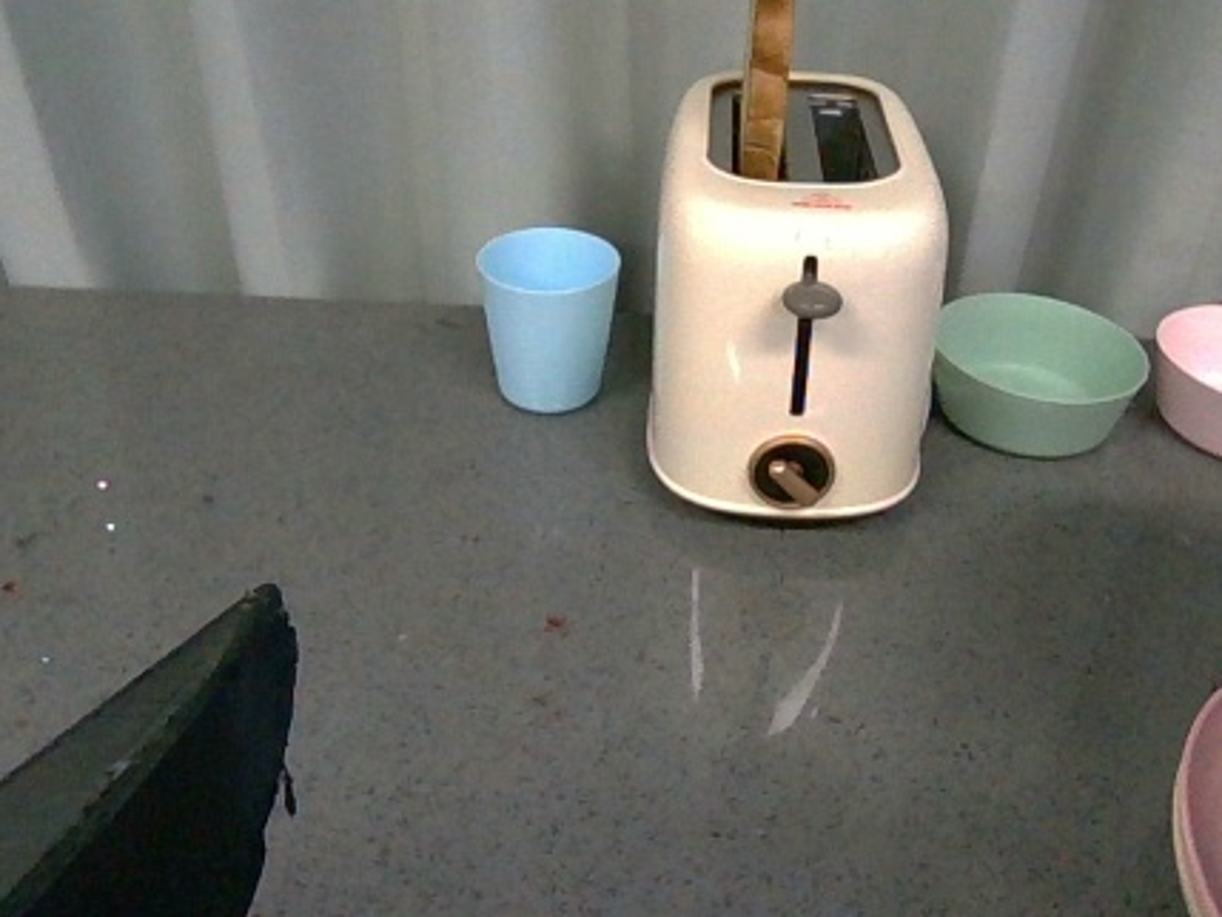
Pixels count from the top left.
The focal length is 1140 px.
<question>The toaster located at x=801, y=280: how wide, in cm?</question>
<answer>about 12.5 cm</answer>
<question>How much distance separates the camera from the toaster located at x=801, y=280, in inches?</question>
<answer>about 18.9 in</answer>
